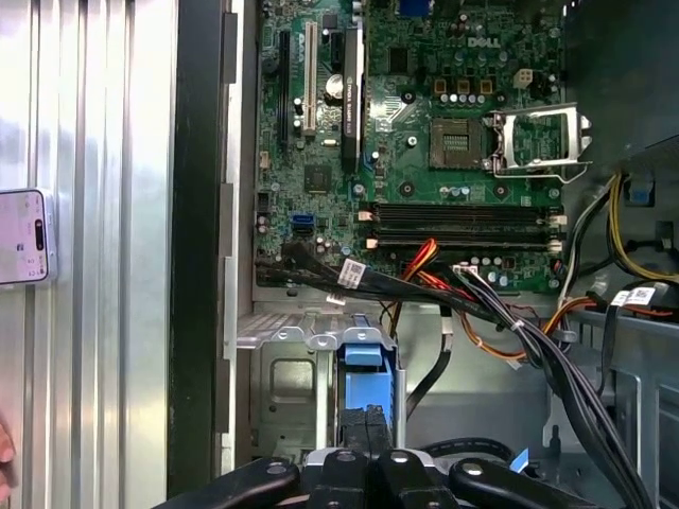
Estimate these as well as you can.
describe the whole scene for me An open desktop computer case shows a green Dell motherboard with its processor socket latch open, memory slots and loose bundles of cables. A black gripper reaches in from the bottom edge, near a blue plastic part in a metal bay. To the left of the case, a phone lies on a ridged metal surface, with some fingertips at the photo's edge.
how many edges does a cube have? 12 edges
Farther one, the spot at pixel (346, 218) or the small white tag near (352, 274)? the spot at pixel (346, 218)
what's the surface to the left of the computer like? It's a shiny, silvery metal surface with long ridges.
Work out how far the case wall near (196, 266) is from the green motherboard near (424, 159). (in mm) 222 millimetres
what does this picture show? It shows the inside of an open desktop PC, with a gripper coming in from the bottom and a phone lying off to the left.
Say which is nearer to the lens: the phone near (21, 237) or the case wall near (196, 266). the case wall
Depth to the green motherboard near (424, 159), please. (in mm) 337 millimetres
